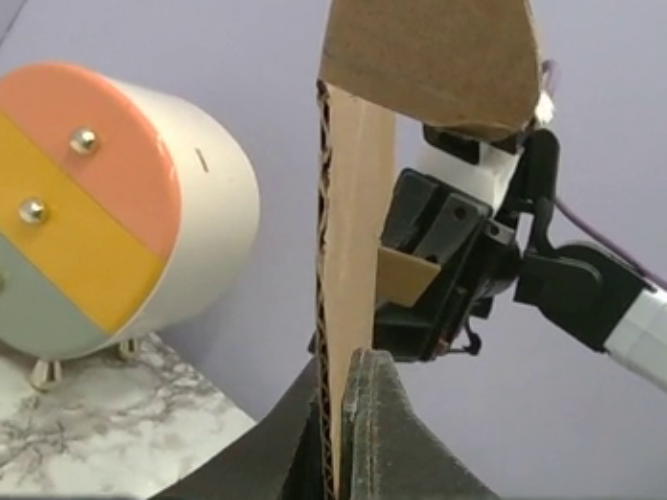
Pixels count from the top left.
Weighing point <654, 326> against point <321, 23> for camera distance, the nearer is point <654, 326>.
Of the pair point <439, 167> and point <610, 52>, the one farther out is point <610, 52>.
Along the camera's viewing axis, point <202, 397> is 0.83m out.
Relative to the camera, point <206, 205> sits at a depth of 0.64m.
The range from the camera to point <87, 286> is 0.63m.
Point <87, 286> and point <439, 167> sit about 0.33m from each other.
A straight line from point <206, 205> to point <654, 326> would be 0.37m long.
